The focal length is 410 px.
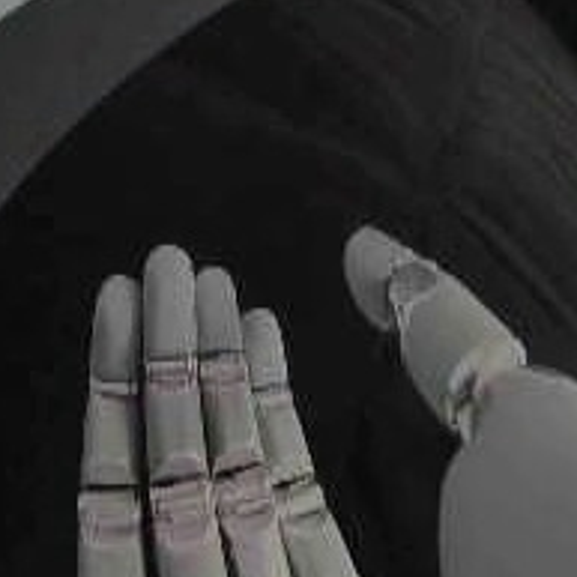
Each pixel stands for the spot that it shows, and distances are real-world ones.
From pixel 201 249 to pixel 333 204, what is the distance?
0.278 metres

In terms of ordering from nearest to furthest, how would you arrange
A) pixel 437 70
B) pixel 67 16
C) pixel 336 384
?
pixel 67 16 → pixel 336 384 → pixel 437 70

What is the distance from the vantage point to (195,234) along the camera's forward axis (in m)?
0.670

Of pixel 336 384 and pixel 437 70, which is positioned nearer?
pixel 336 384

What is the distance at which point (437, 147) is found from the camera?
1.018m

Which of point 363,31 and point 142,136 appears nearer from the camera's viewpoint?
point 142,136

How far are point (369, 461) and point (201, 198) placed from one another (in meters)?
0.452

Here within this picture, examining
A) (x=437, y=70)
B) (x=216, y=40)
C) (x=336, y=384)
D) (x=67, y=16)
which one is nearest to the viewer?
(x=67, y=16)

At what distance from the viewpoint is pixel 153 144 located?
2.351 feet

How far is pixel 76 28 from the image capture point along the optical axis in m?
0.264

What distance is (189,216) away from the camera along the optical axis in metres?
0.682

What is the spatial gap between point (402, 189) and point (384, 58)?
41.4 cm

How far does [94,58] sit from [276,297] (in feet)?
1.397

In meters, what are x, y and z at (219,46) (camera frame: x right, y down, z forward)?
(-0.167, -0.439, 0.882)

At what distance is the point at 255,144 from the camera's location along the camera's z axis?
2.619 ft

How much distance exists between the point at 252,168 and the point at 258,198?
58mm

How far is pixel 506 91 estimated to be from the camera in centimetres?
137.4

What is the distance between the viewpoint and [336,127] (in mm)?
901

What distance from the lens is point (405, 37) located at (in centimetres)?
120.7

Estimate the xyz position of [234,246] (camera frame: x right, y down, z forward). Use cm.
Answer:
(-9.0, -5.7, 68.8)

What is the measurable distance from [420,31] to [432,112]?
14.56 inches

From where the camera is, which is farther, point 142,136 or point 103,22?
point 142,136

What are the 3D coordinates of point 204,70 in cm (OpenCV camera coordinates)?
(-18.6, -37.2, 83.6)
